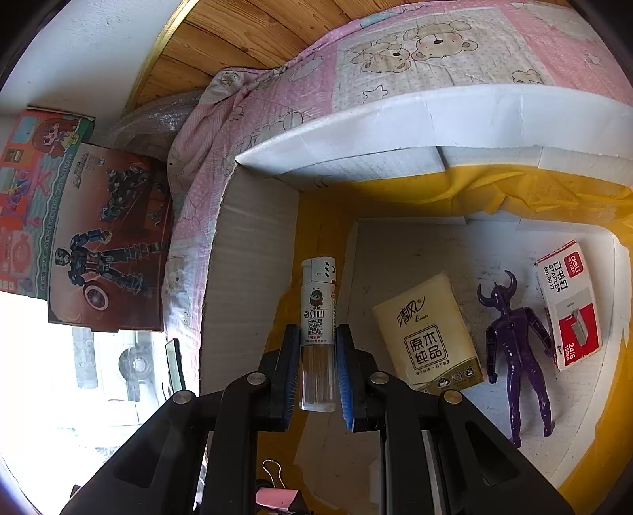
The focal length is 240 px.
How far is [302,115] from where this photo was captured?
0.884ft

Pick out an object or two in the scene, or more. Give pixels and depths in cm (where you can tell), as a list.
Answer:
- lighter [318, 317]: 12.1 cm
- staple box [570, 305]
- tissue pack [428, 336]: 13.0 cm

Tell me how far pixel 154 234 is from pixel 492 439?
2.197ft

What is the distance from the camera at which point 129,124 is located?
353 millimetres

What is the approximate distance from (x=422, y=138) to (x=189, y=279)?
446mm

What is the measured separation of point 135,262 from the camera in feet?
1.552

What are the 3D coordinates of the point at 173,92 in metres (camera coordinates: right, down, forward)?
(-0.310, -0.382, 0.356)

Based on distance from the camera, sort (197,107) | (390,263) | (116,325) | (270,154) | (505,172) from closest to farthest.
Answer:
(505,172) < (270,154) < (390,263) < (197,107) < (116,325)

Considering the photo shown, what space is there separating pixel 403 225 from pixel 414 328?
7.6 cm

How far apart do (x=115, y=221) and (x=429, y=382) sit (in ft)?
2.150

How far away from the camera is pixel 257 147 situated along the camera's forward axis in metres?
0.096

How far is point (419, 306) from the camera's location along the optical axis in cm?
13.7

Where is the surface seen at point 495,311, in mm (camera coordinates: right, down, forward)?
(113, 27, 122)

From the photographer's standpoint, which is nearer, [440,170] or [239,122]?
[440,170]

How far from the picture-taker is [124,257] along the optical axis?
0.450m

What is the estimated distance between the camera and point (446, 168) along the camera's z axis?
83mm

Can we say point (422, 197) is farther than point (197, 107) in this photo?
No

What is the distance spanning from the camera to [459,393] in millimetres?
66
